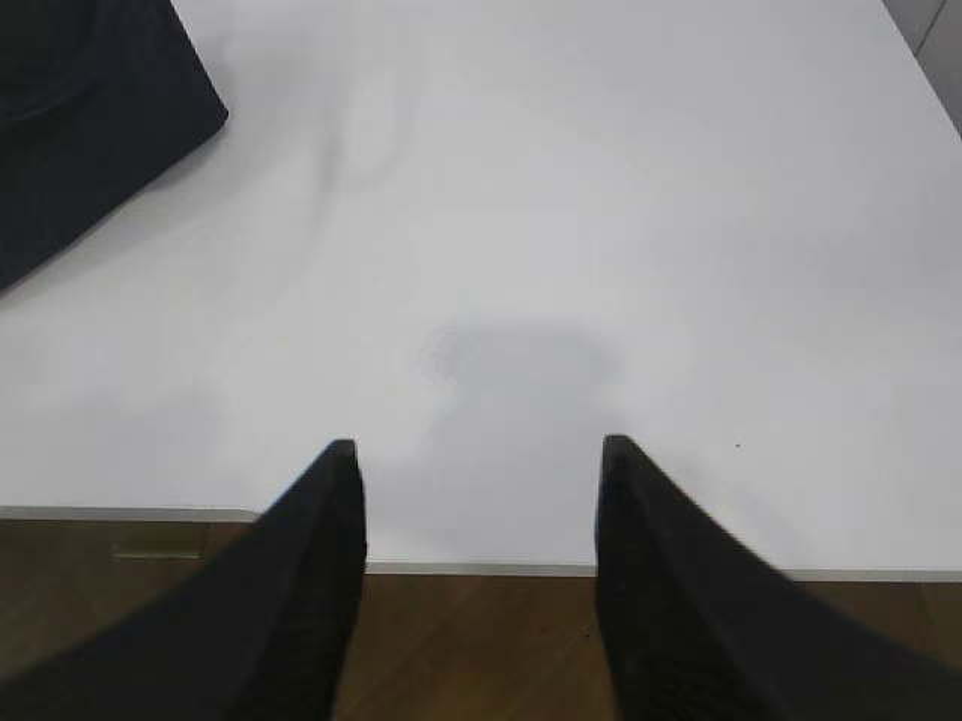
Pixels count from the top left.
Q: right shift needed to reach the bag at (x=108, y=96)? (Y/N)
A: N
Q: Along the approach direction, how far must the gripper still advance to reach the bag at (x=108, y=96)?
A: 337 mm
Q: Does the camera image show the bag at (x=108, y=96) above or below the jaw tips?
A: above
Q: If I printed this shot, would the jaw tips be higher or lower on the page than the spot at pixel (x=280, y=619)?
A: higher
